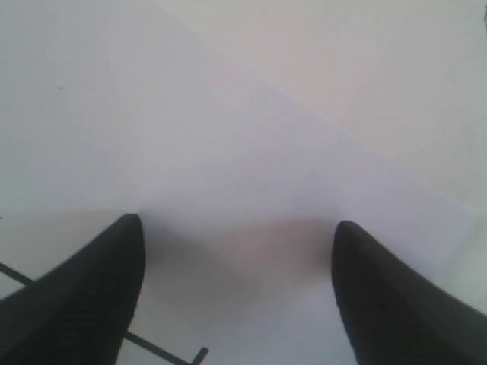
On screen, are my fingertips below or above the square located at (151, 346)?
above
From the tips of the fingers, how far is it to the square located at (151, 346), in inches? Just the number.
1.7
